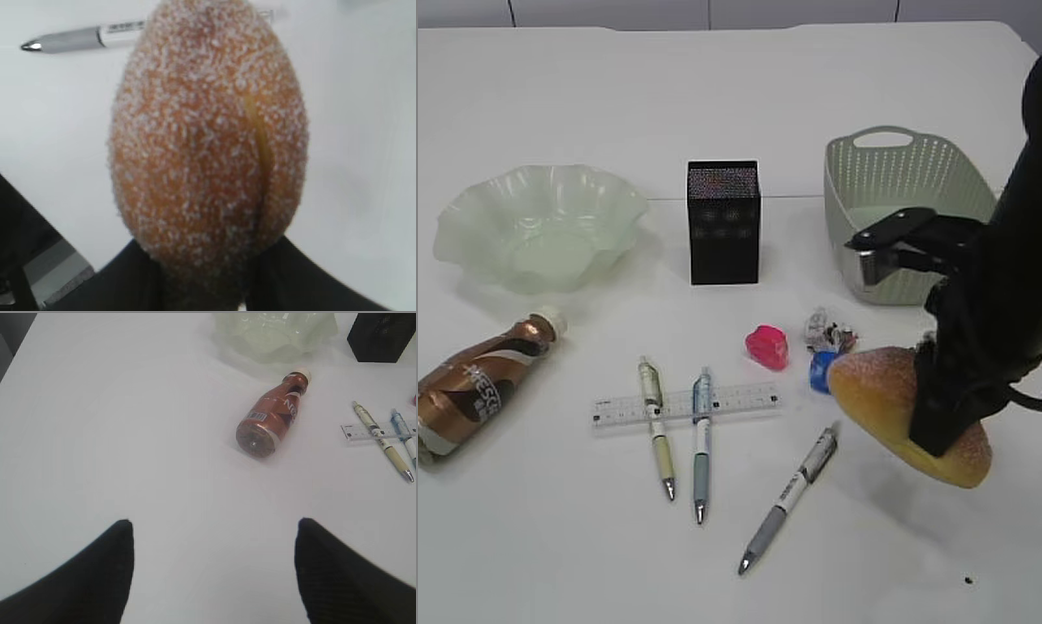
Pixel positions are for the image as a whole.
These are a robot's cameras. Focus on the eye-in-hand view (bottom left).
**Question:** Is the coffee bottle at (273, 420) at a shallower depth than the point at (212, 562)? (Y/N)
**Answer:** N.

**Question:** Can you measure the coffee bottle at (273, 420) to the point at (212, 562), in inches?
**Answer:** About 7 in.

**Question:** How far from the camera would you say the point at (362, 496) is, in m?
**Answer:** About 0.40 m.

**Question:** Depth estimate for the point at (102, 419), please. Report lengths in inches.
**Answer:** About 18 in.

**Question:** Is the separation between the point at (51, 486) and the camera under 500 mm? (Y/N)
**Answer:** Y.

